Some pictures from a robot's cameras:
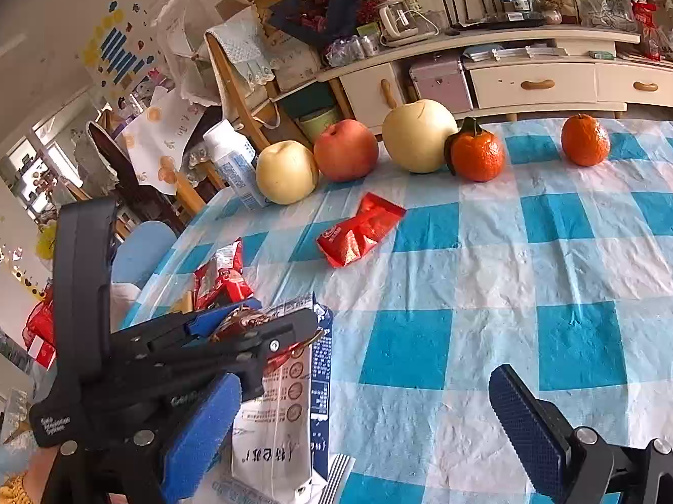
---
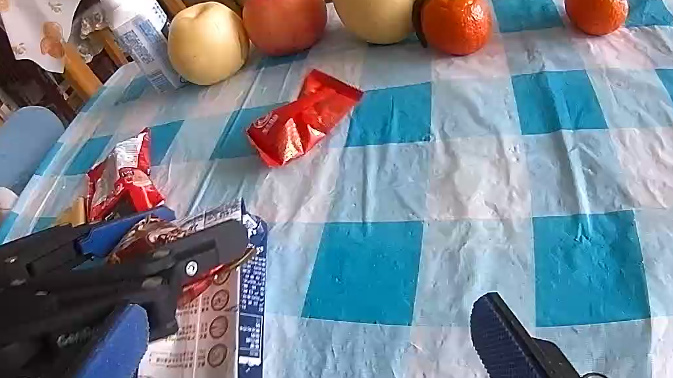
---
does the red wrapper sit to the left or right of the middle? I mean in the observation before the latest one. left
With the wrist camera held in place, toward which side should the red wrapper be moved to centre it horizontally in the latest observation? right
